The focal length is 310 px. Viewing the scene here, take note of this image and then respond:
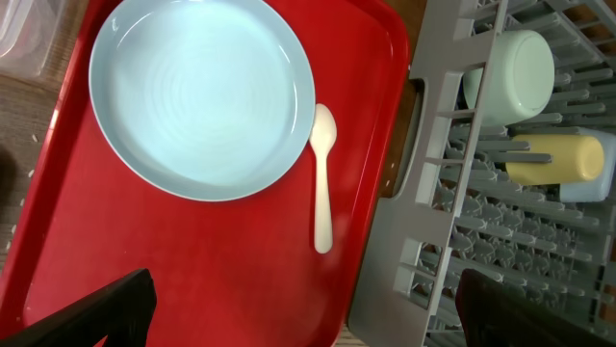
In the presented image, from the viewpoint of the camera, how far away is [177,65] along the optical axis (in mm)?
266

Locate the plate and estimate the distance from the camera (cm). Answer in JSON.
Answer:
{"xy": [201, 96], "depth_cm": 27.7}

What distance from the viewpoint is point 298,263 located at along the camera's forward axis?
0.332 metres

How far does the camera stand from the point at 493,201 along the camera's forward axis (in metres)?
0.456

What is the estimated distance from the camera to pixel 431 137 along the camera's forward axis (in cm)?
33.8

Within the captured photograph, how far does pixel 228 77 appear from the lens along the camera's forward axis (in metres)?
0.286

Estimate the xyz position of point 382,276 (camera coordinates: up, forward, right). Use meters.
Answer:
(-0.113, 0.346, 0.083)

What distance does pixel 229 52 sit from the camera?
0.935 feet

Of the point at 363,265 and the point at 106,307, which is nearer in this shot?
the point at 106,307

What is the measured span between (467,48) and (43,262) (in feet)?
1.411

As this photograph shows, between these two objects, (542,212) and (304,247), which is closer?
(304,247)

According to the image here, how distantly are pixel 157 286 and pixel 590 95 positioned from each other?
2.038 ft

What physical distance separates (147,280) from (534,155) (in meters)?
0.451

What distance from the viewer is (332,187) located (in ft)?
1.134

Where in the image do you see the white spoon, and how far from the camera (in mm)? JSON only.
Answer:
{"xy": [323, 178], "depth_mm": 333}

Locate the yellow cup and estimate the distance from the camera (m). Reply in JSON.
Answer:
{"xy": [557, 158], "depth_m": 0.381}

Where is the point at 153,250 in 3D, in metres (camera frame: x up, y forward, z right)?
(-0.065, 0.268, -0.134)

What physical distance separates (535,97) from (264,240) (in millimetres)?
344

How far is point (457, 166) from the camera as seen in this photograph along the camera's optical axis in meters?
0.313

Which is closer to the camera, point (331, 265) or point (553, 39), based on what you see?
point (331, 265)
